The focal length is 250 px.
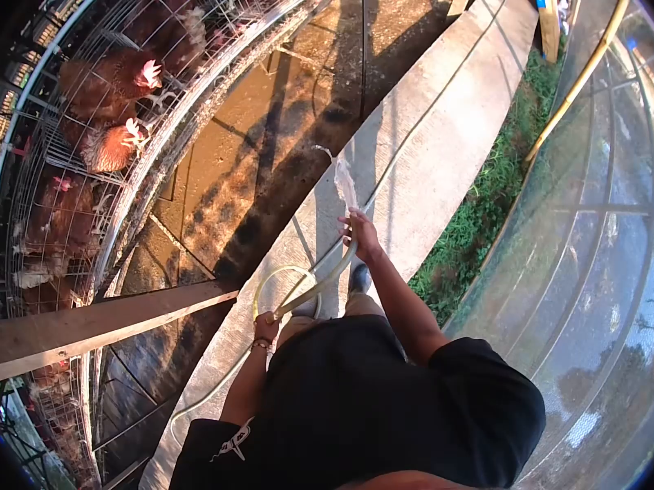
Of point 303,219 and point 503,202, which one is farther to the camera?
point 503,202

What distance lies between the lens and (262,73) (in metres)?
1.905

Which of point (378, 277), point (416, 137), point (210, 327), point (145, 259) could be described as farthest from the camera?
point (145, 259)

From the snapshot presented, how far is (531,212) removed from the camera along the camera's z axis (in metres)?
1.603

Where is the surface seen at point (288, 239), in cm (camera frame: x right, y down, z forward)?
(-21.9, -2.9, 141.6)

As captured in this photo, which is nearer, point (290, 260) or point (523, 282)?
point (290, 260)

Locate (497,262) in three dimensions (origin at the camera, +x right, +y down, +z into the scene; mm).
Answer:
(1416, 155, 1742)

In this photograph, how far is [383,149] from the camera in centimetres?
136.3

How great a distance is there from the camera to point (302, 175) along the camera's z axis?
6.040ft

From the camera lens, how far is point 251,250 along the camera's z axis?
187.1 centimetres

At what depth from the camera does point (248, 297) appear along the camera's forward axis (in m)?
1.412

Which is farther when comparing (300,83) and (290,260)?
(300,83)

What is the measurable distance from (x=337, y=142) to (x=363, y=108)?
0.337 m

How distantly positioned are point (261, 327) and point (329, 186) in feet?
3.040

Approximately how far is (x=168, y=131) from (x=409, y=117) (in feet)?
4.417

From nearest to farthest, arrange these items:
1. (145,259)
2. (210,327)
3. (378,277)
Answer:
(378,277) < (210,327) < (145,259)

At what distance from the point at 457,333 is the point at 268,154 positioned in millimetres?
2011

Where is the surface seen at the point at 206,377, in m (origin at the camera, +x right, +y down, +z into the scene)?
(-0.874, 0.961, 1.485)

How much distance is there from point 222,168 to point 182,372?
196.0cm

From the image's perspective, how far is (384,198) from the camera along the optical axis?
1382 millimetres

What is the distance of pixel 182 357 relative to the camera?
1.942 metres

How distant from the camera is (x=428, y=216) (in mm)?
1372

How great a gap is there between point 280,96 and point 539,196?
248.6 centimetres
